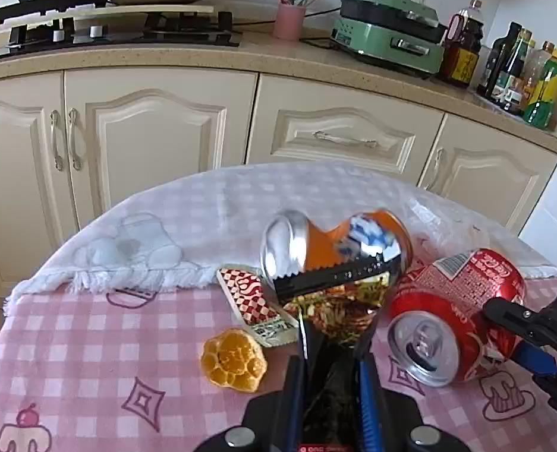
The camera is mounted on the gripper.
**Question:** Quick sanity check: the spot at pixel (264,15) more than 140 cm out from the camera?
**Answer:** No.

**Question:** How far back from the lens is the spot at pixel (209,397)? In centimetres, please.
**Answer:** Roughly 17.7 cm.

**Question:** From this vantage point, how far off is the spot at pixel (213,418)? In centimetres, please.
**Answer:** The depth is 16.7 cm.

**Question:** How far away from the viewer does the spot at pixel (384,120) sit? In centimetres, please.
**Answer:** It's roughly 71.7 cm from the lens.

